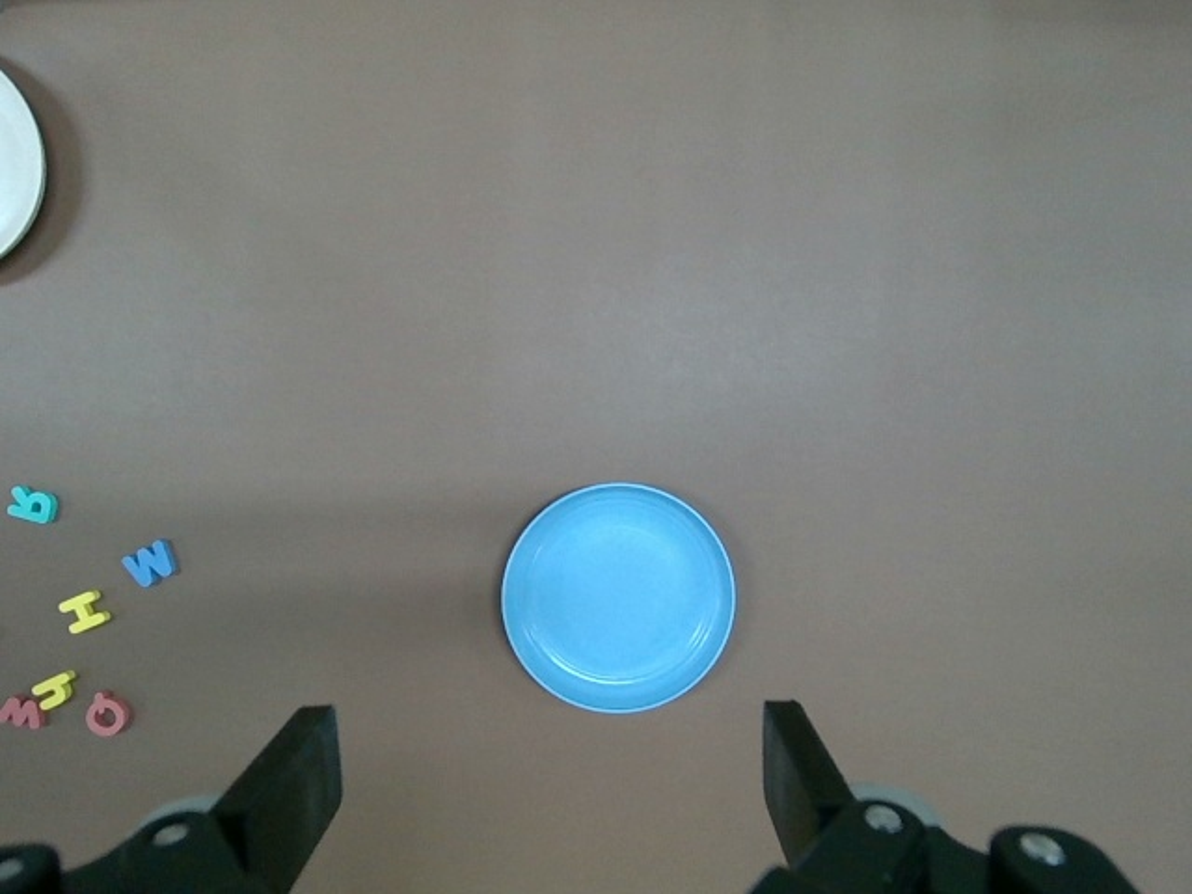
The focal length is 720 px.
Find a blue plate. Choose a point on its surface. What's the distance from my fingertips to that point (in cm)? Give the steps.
Where the fingertips would meet: pixel (552, 712), depth ~ 16.4 cm
Blue plate: pixel (619, 595), depth ~ 62.6 cm
Ahead = object depth - fingertip depth = 62.6 - 16.4 = 46.2 cm
Right of the fingertips ~ 2.7 cm
Down from the fingertips ~ 6.6 cm
Straight-line distance = sqrt(ahead**2 + right**2 + down**2) = sqrt(46.2**2 + 2.7**2 + 6.6**2) = 46.7 cm
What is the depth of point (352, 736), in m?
0.63
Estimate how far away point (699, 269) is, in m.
0.62
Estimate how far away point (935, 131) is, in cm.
61.4
